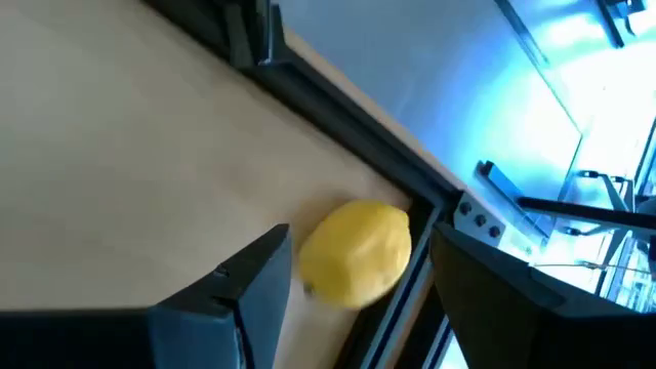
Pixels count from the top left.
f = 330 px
[request] How far is the yellow lemon at x=354, y=251 from my fingertips? (in mm) Leave out the unit.
[reply] 66
